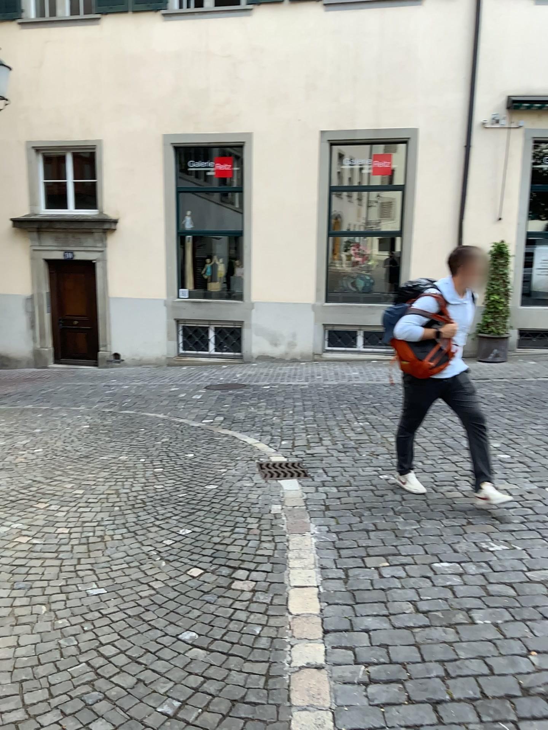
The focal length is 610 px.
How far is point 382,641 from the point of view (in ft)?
8.09

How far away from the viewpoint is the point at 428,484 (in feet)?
14.4

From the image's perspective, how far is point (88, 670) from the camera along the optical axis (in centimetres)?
229

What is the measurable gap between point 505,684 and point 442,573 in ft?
2.94

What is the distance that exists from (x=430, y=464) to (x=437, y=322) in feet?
4.63

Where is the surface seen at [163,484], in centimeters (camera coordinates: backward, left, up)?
(-452, 84, -91)

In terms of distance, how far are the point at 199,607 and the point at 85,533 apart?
114 centimetres

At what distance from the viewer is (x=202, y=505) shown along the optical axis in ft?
13.5

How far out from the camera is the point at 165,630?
8.43 feet

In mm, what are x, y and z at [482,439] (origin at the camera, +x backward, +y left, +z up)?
(-4059, -1386, -511)

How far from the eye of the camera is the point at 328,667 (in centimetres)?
231

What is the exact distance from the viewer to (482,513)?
3.85m

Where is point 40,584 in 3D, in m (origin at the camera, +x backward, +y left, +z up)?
(-2.95, 1.14, -1.08)

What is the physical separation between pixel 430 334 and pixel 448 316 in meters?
0.17

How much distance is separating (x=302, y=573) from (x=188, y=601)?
0.62 metres

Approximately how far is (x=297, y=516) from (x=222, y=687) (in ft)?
5.74

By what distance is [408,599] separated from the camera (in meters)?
2.81

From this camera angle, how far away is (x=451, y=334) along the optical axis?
158 inches
